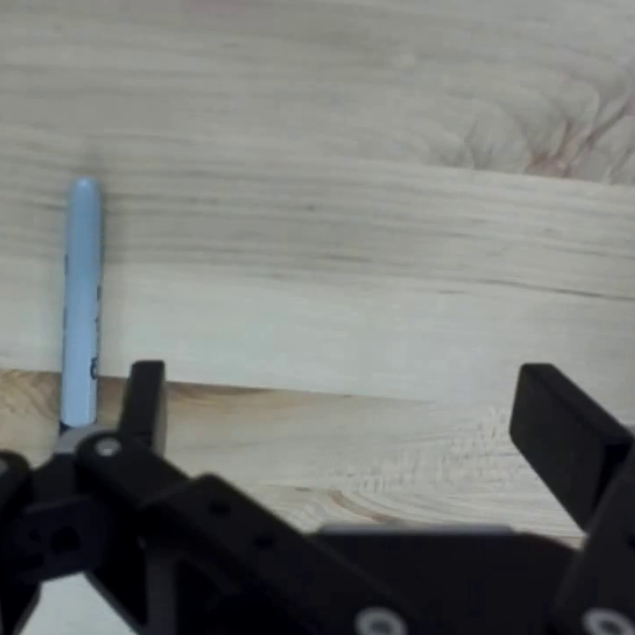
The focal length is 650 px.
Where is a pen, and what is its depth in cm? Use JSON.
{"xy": [85, 205], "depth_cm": 19.8}
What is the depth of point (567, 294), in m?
0.224
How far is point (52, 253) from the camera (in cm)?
21.2
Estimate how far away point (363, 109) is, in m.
0.198
